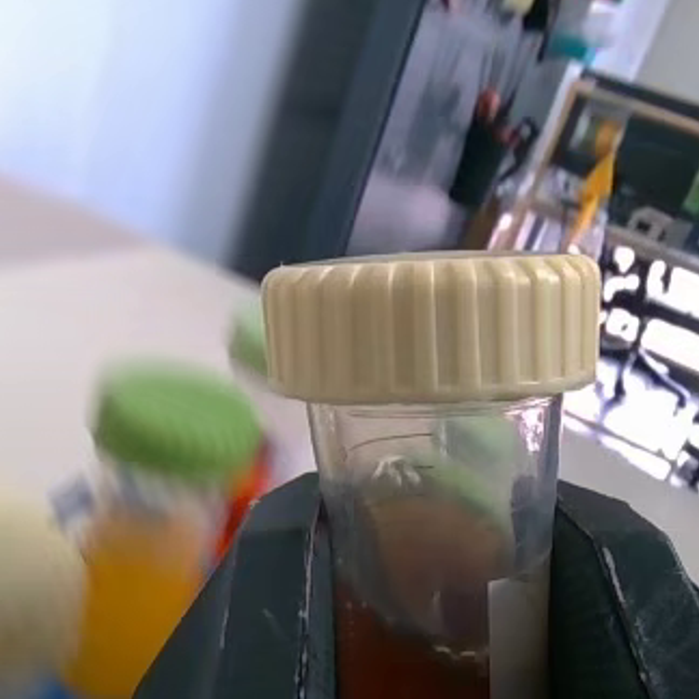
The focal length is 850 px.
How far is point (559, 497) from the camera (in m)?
0.087
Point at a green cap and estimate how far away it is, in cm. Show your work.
Position in the image: (177, 421)
Opposite edges: (97, 399), (259, 443)
Size in pixels = sqrt((259 - 97)**2 + (443 - 399)**2) = 168 px
Real size ~ 3.6 cm
Depth = focal length * real size / size in pixels = 850 * 3.6 / 168 = 18.2 cm
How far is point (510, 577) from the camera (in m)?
0.081
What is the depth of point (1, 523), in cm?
12.3
